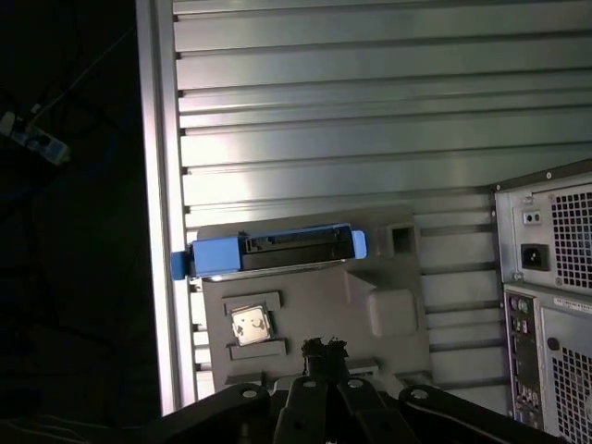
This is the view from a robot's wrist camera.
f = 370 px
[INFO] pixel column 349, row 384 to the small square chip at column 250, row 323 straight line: 242 millimeters.
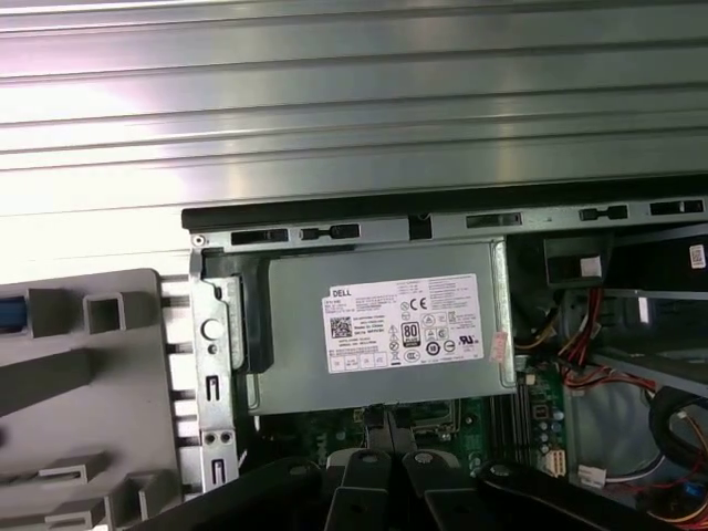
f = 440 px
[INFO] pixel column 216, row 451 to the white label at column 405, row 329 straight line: 104 millimeters.
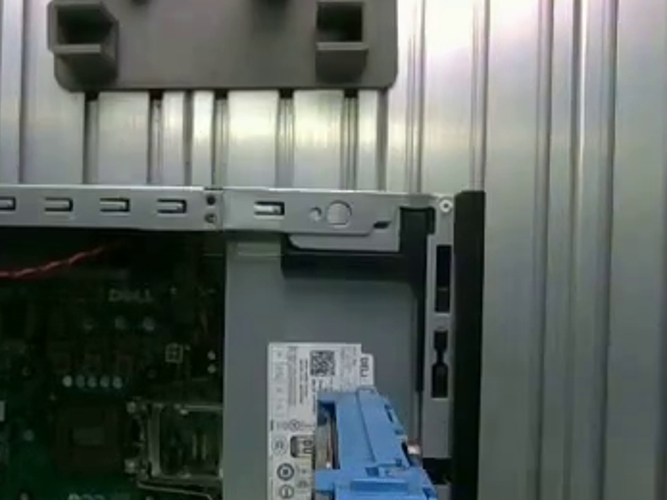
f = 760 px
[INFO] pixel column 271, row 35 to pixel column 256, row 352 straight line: 234 millimeters.
